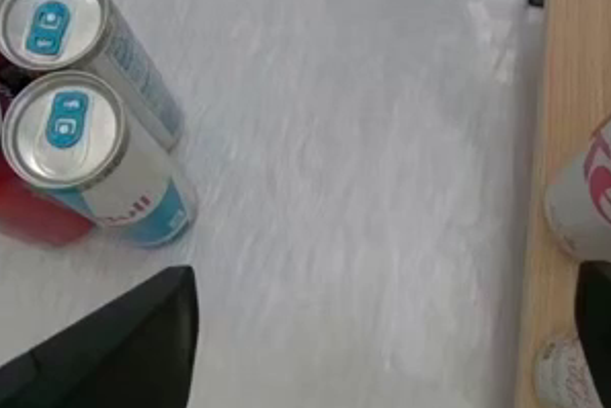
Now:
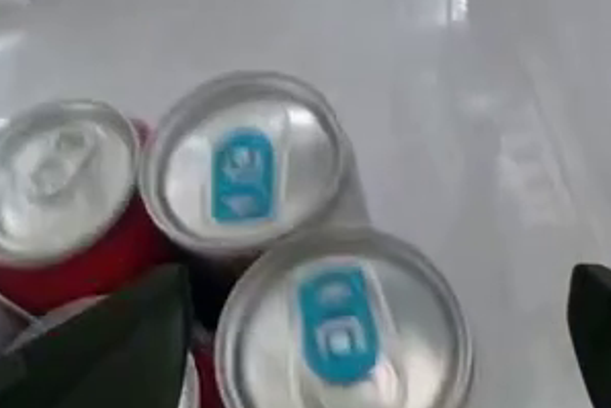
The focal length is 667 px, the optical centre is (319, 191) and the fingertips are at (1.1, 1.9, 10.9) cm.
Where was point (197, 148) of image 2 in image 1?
[33, 0]
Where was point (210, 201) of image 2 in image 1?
[27, 37]
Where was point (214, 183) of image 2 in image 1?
[32, 27]
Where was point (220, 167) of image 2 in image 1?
[38, 19]
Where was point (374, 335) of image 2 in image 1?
[81, 127]
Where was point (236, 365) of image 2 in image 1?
[14, 129]
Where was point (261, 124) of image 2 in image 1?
[68, 0]
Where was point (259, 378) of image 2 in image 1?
[23, 137]
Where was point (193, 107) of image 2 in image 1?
out of view
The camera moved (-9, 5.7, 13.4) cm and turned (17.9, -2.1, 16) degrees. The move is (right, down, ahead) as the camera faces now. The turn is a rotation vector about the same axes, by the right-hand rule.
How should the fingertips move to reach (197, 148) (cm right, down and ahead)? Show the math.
Same point in image 1: (33, 0)
Lens distortion: small
Corrected for the turn = (33, 0) rotated by (-17.9, 2.1, -16) degrees = (55, 291)
Shift in y = 291 - 148 = 143 px
Pixels from centre = 291 - 191 = 100 px
Depth = (focal length · move down - pixels from centre · move ahead) / shift = (667 · 5.7 - 100 · 13.4) / 143 = (3801.9 - 1340) / 143 = 2461.9 / 143 = 17.2 cm
Right of the camera = (x - centre x) · depth / focal length = (197 - 319) · 17.2 / 667 = -3.1 cm
Down from the camera = (y - centre y) · depth / focal length = (148 - 191) · 17.2 / 667 = -1.1 cm
Offset = (right, down, depth) - fingertips = (-3.1, -1.1, 17.2) - (1.1, 1.9, 10.9) = (-4.2, -3.0, 6.3) cm
Between the fingers? no
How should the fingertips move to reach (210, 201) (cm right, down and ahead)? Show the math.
Same point in image 1: (27, 37)
Lens distortion: small
Corrected for the turn = (27, 37) rotated by (-17.9, 2.1, -16) degrees = (55, 327)
Shift in x = 55 - 210 = -155 px
Pixels from centre = 55 - 319 = -264 px
Depth = (focal length · move right - pixels from centre · move ahead) / shift = (667 · (-9) - (-264) · 13.4) / (-155) = (-6003 - (-3537.6)) / (-155) = -2465.4 / (-155) = 15.9 cm
Right of the camera = (x - centre x) · depth / focal length = (210 - 319) · 15.9 / 667 = -2.6 cm
Down from the camera = (y - centre y) · depth / focal length = (201 - 191) · 15.9 / 667 = 0.2 cm
Offset = (right, down, depth) - fingertips = (-2.6, 0.2, 15.9) - (1.1, 1.9, 10.9) = (-3.7, -1.7, 5.0) cm
Between the fingers? no
